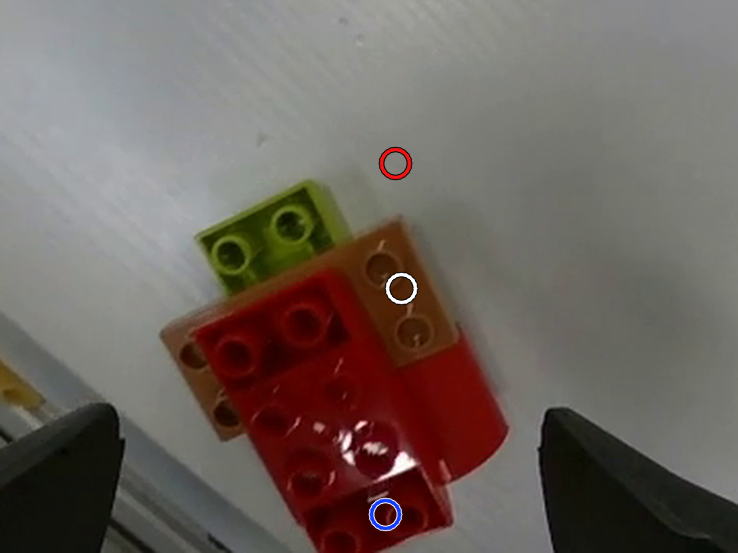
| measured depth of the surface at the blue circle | 170 millimeters |
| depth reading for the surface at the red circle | 201 millimeters |
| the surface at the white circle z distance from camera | 179 millimeters |
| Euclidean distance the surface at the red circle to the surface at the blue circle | 85 millimeters |
